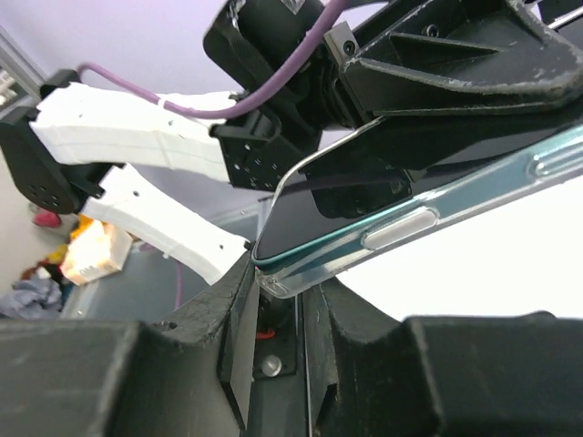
I want to know how far point (206,330) is from the camera. Reply in plain English.
The distance between the lens and point (206,330) is 2.8 in.

I'd like the distance from the camera to point (145,259). Reply in plain English.
From the lens, point (145,259) is about 32.1 in away.

Need depth of point (299,375) from the camera. Reply in plain English.
Looking through the camera, point (299,375) is about 19.5 in away.

Which is farther away in this picture, point (24,184) or point (561,300)? Reply in plain English.
Of the pair point (24,184) and point (561,300), the one farther out is point (561,300).

Point (240,398) vs point (158,52), which is nearer the lens? Reply in plain English.
Looking at point (240,398) and point (158,52), the camera sits closer to point (240,398).

